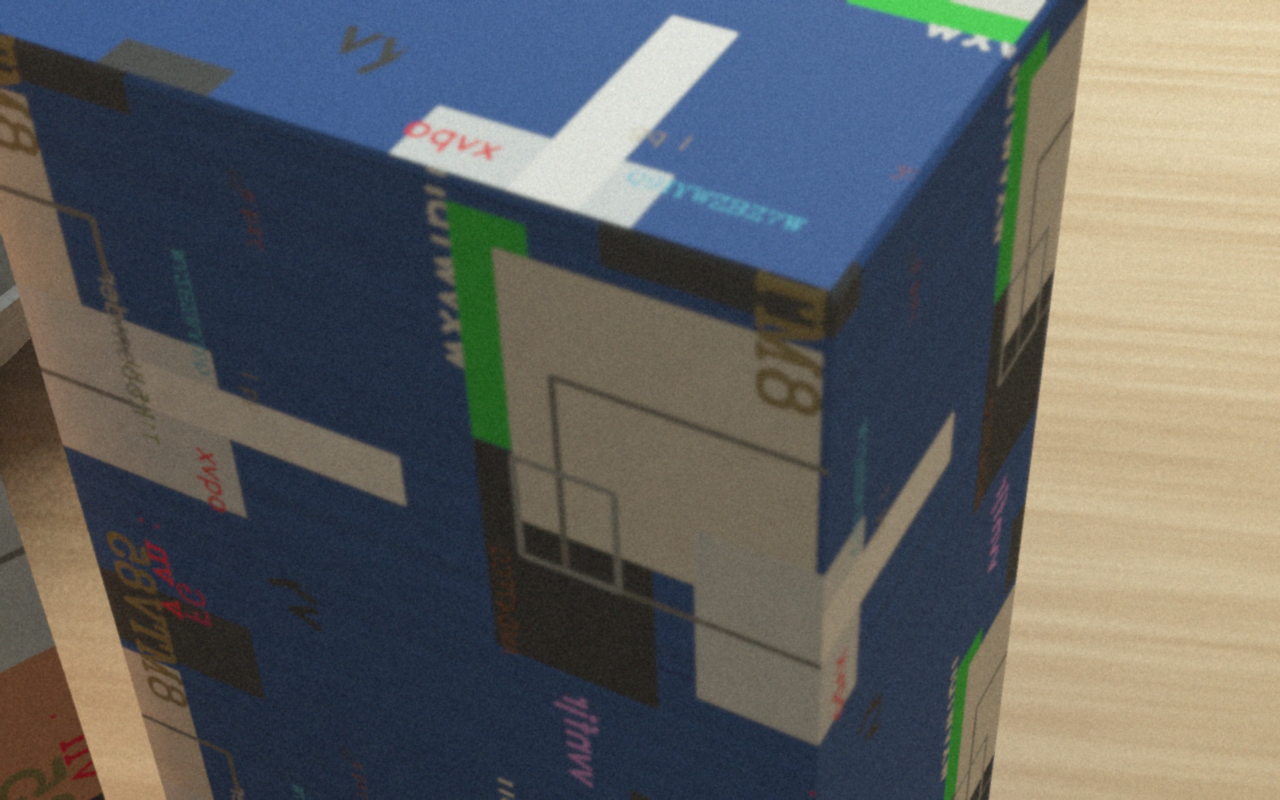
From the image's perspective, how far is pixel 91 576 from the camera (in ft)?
1.272

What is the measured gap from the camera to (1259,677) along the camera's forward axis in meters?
0.362

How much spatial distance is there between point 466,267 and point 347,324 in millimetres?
21

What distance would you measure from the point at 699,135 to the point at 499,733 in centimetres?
8.8

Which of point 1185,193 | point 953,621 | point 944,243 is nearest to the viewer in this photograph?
point 944,243

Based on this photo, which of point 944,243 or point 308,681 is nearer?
point 944,243

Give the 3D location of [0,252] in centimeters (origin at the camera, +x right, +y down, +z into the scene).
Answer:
(-13.3, -3.1, 44.9)

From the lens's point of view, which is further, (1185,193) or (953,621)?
(1185,193)

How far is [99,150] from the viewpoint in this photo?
0.228 m

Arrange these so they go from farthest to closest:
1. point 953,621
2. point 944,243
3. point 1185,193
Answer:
point 1185,193 → point 953,621 → point 944,243

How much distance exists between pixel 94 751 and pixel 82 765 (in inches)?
2.24

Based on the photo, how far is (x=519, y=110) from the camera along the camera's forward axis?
0.212 metres

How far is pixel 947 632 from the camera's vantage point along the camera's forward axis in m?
0.270

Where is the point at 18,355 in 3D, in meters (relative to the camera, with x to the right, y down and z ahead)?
(-0.125, -0.009, 0.434)

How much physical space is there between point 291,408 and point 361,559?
22 mm

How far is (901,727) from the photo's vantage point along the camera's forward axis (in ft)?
0.863

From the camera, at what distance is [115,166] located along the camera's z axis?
9.00 inches

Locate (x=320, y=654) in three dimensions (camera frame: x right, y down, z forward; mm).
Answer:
(-40, 32, 270)

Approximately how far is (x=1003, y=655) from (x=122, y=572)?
12.3 cm

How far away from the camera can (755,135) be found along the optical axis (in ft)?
0.680

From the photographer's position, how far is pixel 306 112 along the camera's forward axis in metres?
0.213

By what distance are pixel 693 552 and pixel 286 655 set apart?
0.248 ft
